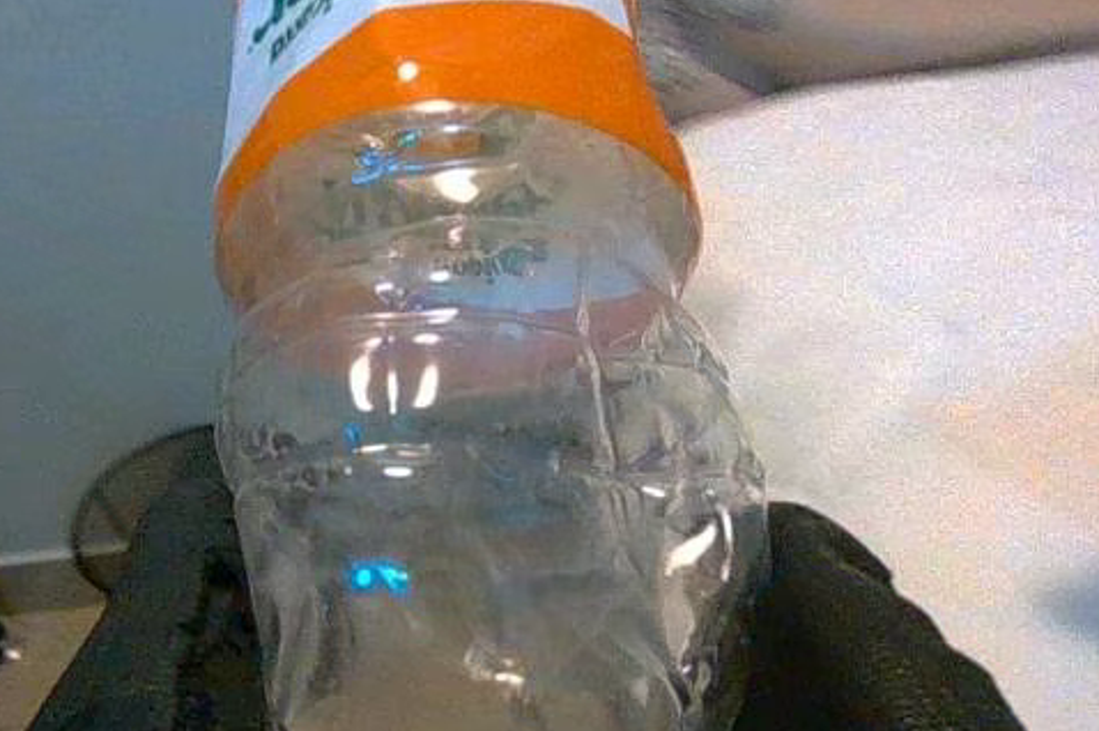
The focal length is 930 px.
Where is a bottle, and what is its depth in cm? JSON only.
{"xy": [495, 472], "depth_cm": 7.3}
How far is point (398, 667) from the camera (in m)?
0.07
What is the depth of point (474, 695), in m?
0.07
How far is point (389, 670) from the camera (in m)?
0.07
